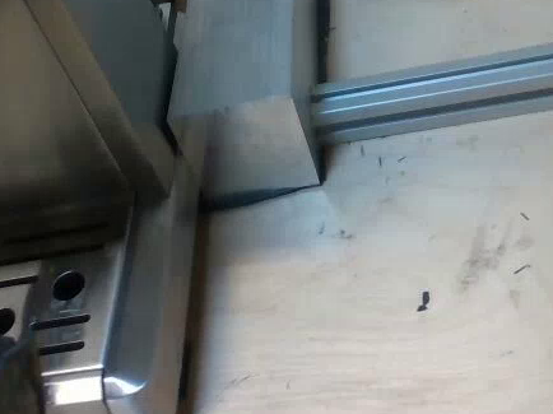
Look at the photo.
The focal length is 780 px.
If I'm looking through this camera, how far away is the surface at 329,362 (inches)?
16.4
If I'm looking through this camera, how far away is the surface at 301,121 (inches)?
18.3
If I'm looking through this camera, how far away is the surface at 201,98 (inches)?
18.1
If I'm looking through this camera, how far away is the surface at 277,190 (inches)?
19.7
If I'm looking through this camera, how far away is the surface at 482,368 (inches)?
15.4
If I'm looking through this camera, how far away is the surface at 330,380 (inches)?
16.1
